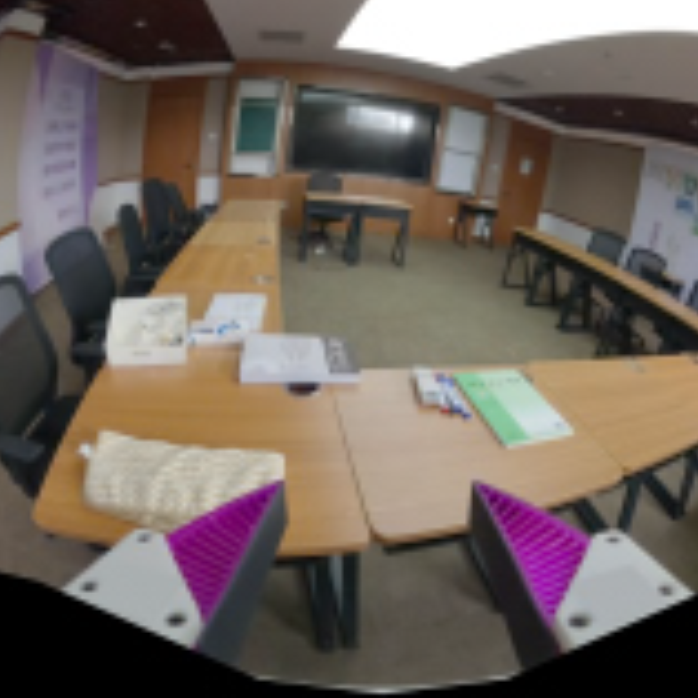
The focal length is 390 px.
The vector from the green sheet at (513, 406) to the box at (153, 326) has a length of 0.92 m.
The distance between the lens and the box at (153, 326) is 0.91 m.
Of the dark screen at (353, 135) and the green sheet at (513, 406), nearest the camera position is the green sheet.
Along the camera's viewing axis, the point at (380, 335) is 2.90 m out.
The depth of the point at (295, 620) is 1.02 m.
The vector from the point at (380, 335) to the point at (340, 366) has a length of 1.98 m.
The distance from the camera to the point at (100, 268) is 1.58 m.
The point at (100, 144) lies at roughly 3.72 m from the camera.
